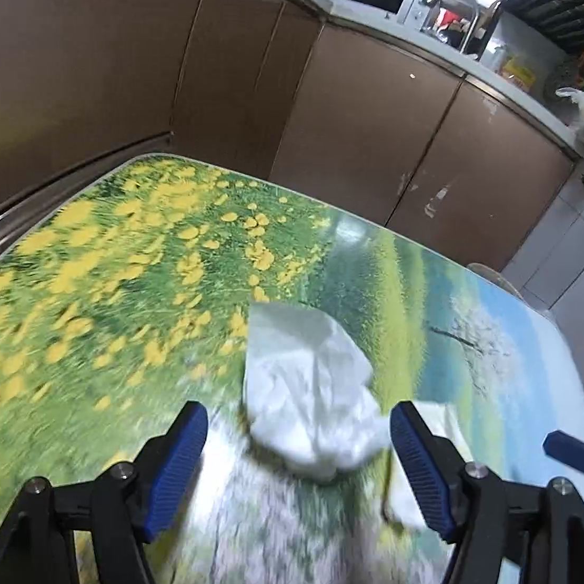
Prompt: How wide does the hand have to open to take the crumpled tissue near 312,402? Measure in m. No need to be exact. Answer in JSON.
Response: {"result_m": 0.06}

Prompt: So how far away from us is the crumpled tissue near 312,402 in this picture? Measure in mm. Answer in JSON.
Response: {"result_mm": 134}

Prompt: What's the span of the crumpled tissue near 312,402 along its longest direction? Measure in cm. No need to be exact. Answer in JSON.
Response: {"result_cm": 9}

